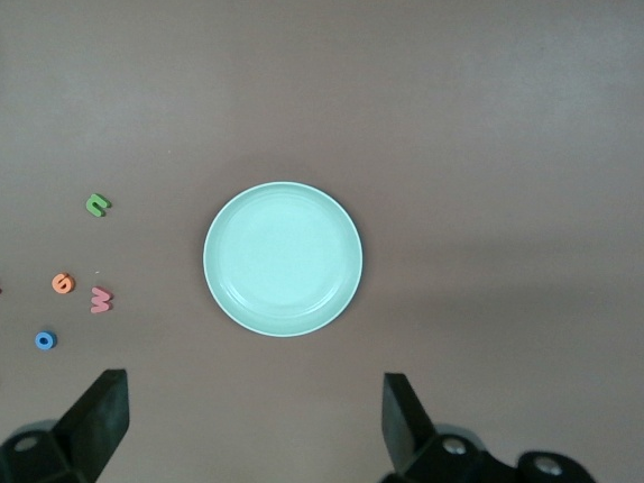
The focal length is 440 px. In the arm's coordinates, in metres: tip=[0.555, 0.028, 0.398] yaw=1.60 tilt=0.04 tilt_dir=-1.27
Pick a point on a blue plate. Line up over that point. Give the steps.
Blue plate: at (283, 247)
Where the gripper would land: (289, 231)
Error right in the image ≈ -0.009 m
Error up in the image ≈ -0.022 m
Image right, in the arm's axes = (cos(yaw), sin(yaw)) = (cos(1.60), sin(1.60)) = (-0.029, 1.000)
Image up, in the arm's axes = (-sin(yaw), cos(yaw)) = (-1.000, -0.029)
Move = error right × image right + error up × image up = -0.009 × (-0.029, 1.000) + (-0.022) × (-1.000, -0.029) = (0.022, -0.008) m
Target = tip + move = (0.555, 0.028) + (0.022, -0.008) = (0.577, 0.020) m
Distance to move = √(0.022² + (-0.008)²) = 0.023 m
Lined up before the move (within 0.02 m)? 0.023 ≥ 0.02, so no
